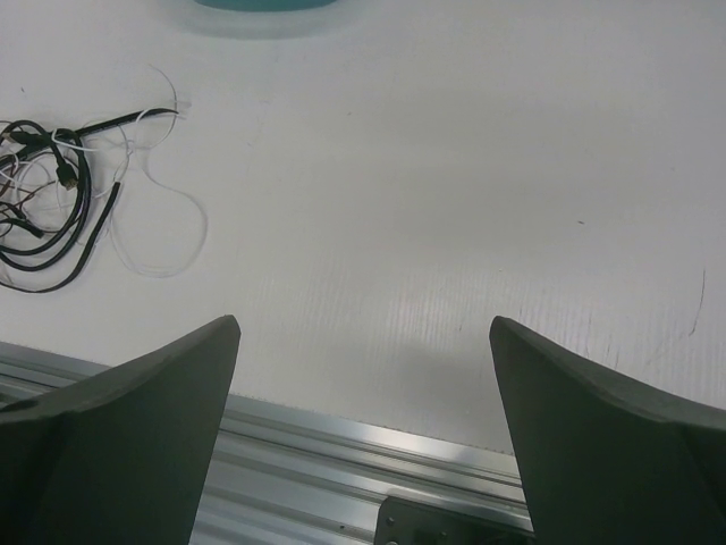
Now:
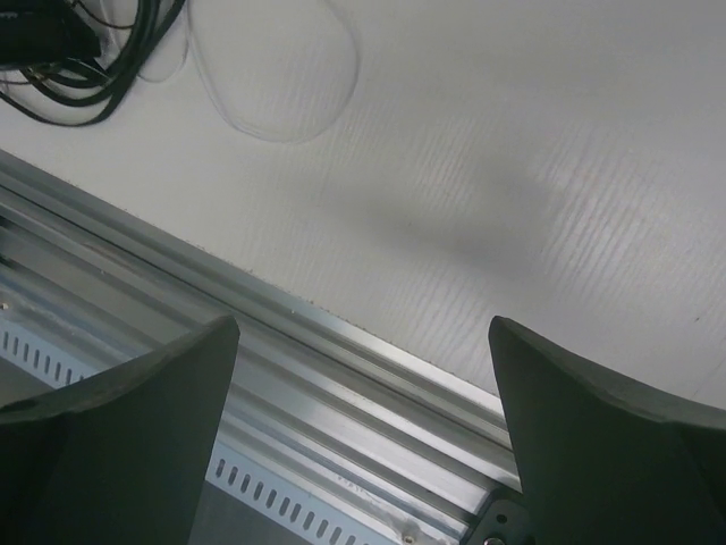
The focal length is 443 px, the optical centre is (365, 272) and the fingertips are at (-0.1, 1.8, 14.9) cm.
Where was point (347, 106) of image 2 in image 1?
[204, 245]
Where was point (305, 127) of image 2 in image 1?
[182, 260]
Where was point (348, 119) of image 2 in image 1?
[206, 253]
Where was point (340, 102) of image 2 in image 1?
[198, 243]
